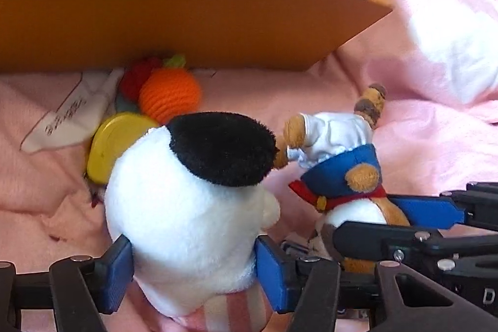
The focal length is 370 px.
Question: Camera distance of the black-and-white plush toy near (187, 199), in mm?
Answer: Depth: 130 millimeters.

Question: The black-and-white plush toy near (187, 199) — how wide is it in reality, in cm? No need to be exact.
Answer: 7 centimeters

